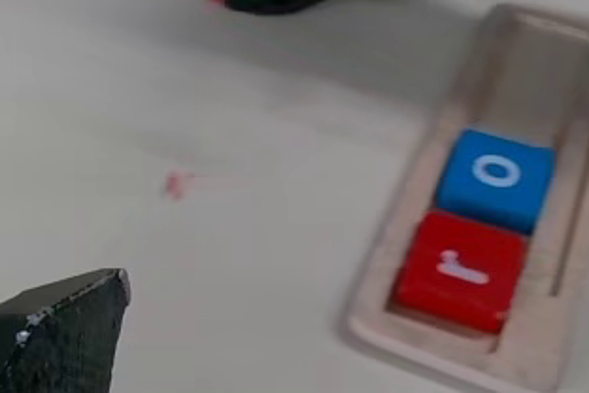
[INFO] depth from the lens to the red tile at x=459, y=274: 20.4 centimetres.
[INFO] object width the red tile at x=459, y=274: 3.0 centimetres.
